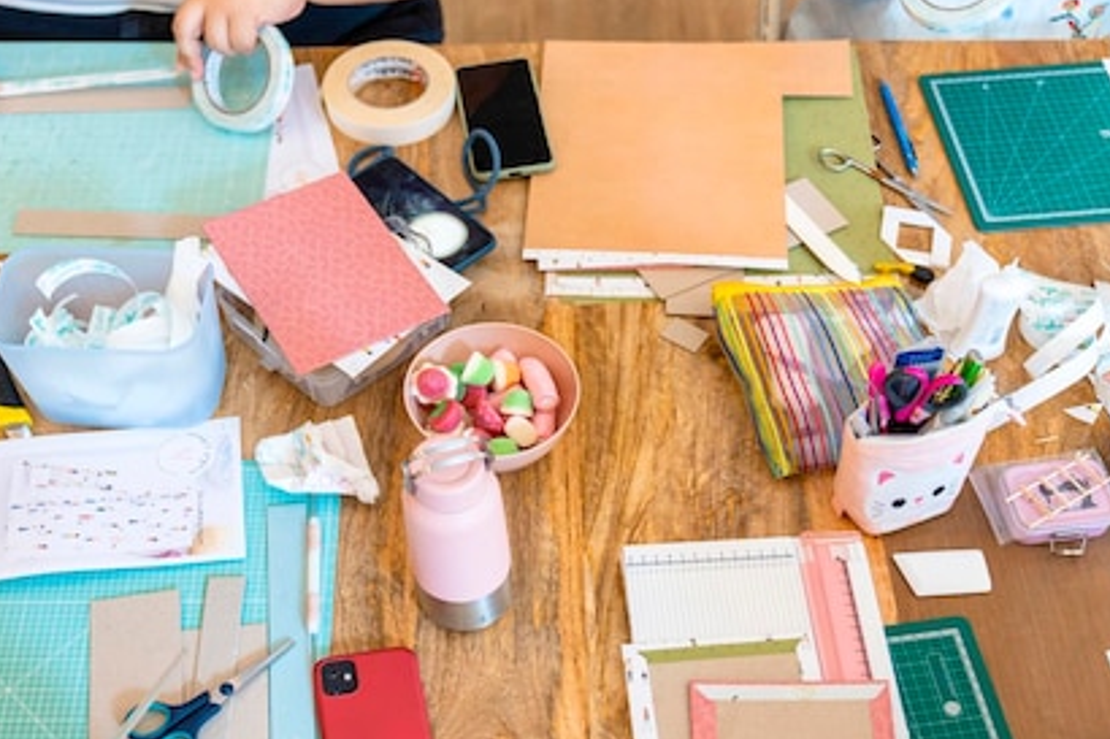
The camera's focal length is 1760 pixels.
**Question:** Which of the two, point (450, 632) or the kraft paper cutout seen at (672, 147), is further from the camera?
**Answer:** the kraft paper cutout seen at (672, 147)

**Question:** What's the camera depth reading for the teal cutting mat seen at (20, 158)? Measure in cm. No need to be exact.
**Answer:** 166 centimeters

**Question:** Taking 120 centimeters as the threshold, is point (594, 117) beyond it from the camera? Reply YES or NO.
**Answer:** YES

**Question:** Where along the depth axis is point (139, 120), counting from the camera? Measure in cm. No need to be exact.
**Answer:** 168 centimeters

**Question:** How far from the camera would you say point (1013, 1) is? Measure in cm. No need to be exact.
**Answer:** 183 centimeters

